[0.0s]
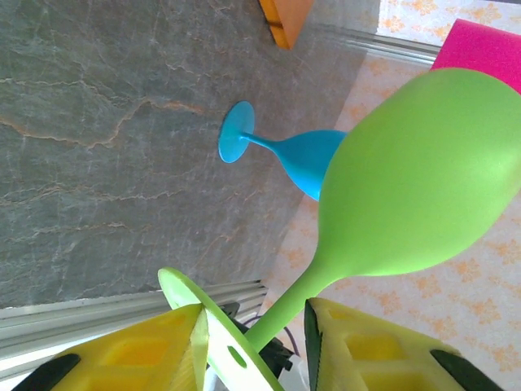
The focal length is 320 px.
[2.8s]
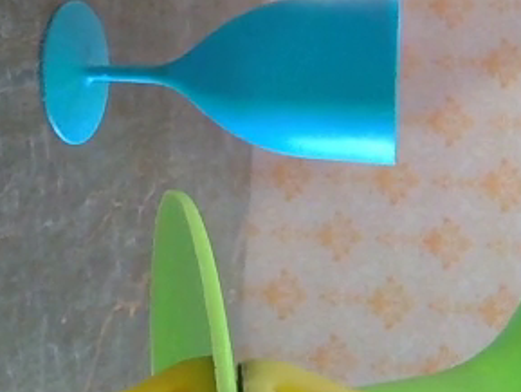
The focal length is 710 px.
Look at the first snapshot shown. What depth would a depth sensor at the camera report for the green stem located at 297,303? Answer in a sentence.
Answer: The distance from the camera to the green stem located at 297,303 comes out to 11.4 centimeters.
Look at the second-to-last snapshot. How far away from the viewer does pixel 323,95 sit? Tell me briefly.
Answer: Measured from the camera, pixel 323,95 is 63.4 centimeters away.
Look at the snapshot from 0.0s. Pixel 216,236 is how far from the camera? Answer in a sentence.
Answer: Relative to the camera, pixel 216,236 sits at a depth of 44.5 centimeters.
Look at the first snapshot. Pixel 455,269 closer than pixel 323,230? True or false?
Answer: False
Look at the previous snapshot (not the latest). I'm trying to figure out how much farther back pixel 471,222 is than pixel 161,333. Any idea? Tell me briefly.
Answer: The extra depth of pixel 471,222 over pixel 161,333 is 4.9 centimeters.
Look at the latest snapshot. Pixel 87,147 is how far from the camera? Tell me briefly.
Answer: The range from the camera to pixel 87,147 is 38.8 centimeters.
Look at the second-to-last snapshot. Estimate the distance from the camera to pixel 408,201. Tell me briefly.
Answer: The camera sees pixel 408,201 at a depth of 11.8 centimeters.
